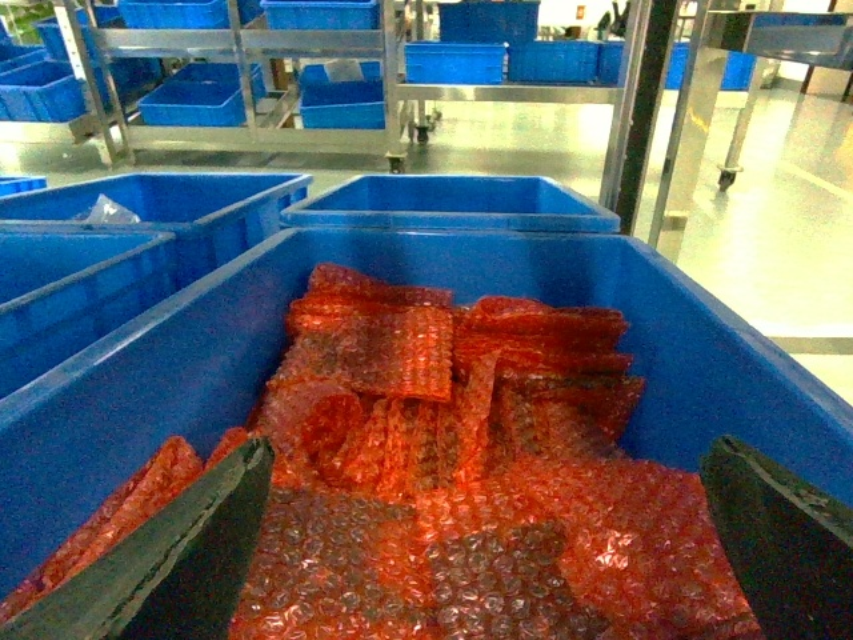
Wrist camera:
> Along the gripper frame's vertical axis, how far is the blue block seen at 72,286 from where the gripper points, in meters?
down: 0.096 m
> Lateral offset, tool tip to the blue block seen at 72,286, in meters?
left: 0.280 m
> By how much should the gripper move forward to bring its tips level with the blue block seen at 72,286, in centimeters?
27.2 cm
